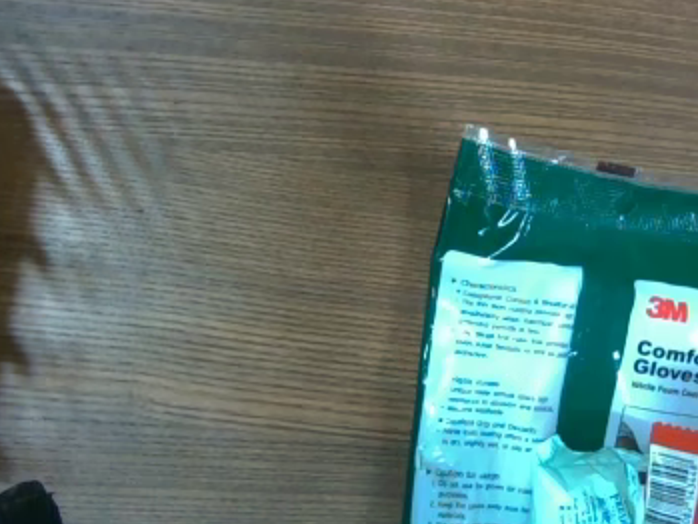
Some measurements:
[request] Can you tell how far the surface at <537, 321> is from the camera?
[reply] About 225 mm.
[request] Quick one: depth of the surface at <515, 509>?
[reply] Roughly 218 mm.
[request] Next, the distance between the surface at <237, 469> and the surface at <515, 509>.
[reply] About 101 mm apart.
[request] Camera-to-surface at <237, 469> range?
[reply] 240 mm or so.
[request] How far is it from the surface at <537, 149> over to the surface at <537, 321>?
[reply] It comes to 69 mm.
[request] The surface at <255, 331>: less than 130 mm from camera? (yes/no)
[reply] No.
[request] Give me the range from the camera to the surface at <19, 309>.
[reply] It's 245 mm away.
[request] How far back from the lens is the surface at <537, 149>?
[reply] Its depth is about 248 mm.
